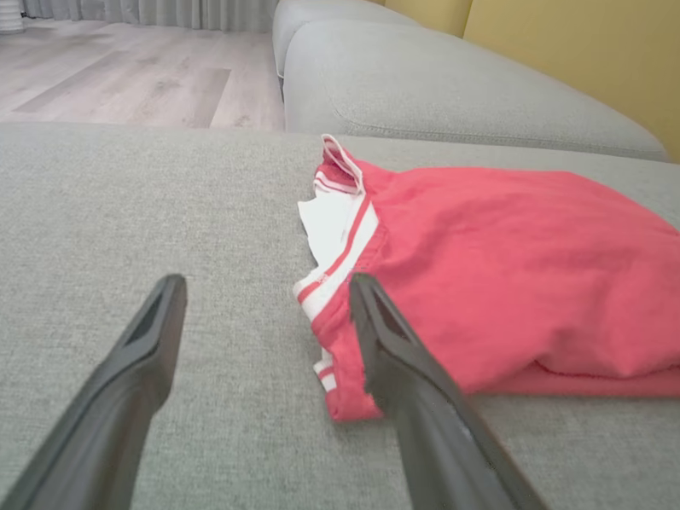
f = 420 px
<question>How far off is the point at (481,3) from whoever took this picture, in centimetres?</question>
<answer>144.1 centimetres</answer>
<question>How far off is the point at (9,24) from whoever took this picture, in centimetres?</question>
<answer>231.0 centimetres</answer>
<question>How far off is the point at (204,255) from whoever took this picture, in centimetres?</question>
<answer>22.1 centimetres</answer>
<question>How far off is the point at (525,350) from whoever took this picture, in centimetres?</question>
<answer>17.3 centimetres</answer>
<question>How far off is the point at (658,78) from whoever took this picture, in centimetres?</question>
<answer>80.2 centimetres</answer>
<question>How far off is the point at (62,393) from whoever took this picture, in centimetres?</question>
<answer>14.6 centimetres</answer>
